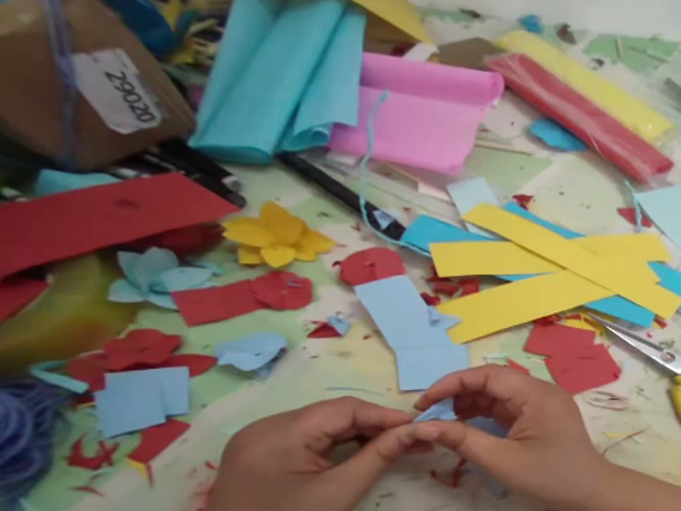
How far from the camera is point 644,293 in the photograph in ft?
1.017

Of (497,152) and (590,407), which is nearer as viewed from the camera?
(590,407)

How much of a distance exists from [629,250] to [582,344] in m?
0.128

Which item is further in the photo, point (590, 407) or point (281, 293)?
point (281, 293)

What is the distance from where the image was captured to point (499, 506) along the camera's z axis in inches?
8.82

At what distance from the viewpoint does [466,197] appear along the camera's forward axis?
1.359 ft

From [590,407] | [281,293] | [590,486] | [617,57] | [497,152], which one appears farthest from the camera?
[617,57]

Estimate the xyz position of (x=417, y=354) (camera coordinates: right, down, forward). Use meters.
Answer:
(0.044, 0.087, 0.311)

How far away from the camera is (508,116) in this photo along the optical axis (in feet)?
1.689

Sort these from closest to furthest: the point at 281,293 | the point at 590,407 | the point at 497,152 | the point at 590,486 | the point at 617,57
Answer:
the point at 590,486, the point at 590,407, the point at 281,293, the point at 497,152, the point at 617,57

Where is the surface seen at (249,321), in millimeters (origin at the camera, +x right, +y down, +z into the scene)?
(-59, 62, 359)

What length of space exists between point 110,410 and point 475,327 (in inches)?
8.73

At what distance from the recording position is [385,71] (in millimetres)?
486

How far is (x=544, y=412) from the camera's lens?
18.9 centimetres

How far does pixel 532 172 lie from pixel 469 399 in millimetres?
326

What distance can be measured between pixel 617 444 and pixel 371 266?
0.247 meters

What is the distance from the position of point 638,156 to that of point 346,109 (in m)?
0.269

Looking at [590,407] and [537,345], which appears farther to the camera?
[537,345]

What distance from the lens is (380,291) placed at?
13.34 inches

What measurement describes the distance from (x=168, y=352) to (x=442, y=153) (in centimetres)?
28.4

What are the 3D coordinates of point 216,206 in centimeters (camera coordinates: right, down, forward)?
(-7.7, -4.0, 40.9)

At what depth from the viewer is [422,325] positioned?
1.059 ft

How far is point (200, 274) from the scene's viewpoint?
390mm
